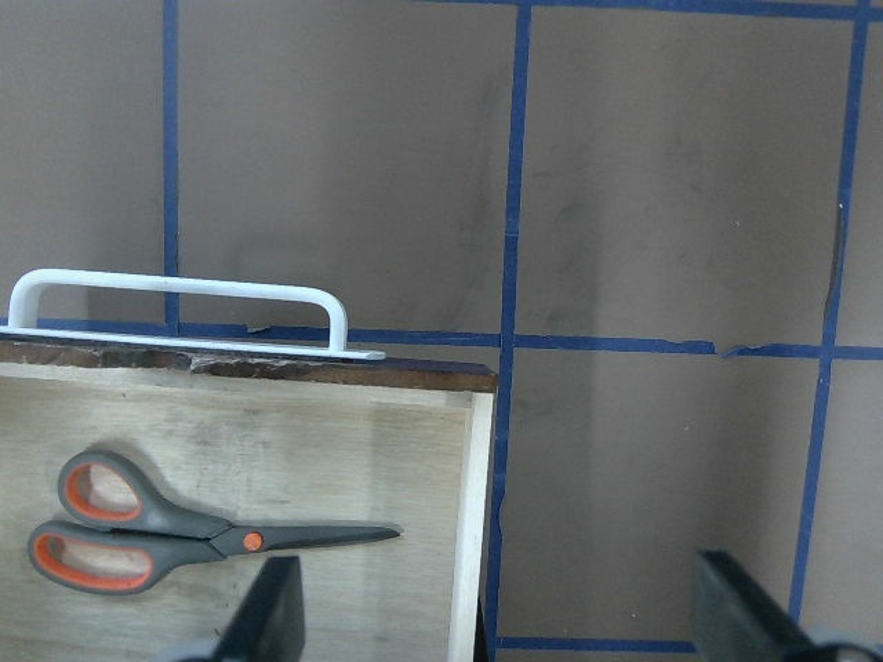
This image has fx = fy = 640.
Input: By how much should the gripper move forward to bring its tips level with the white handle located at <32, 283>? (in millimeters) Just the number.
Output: 163
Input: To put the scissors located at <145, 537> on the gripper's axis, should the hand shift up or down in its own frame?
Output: down
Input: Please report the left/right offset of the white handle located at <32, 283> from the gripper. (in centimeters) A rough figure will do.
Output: left by 22
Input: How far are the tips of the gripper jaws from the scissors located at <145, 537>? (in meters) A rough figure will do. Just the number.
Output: 0.27
